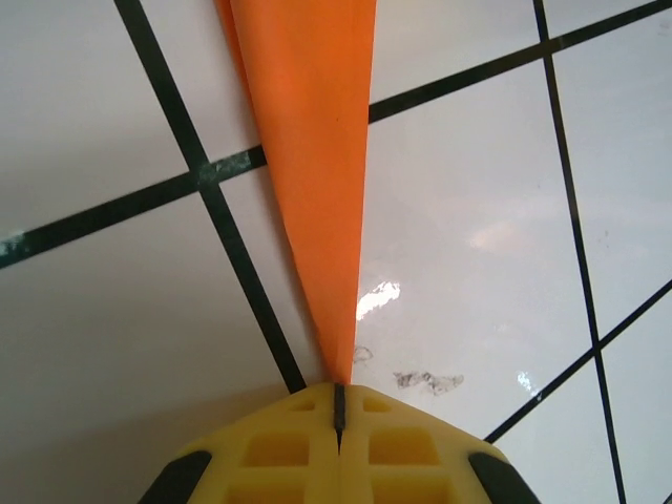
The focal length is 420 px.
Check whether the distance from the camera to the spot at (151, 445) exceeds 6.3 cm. yes
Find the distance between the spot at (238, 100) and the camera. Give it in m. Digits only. 0.078
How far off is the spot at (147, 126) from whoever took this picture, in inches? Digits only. 2.8
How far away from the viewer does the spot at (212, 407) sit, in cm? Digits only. 8.4
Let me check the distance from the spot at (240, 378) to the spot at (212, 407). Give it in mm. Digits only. 8
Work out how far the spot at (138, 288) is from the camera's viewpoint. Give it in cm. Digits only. 7.5
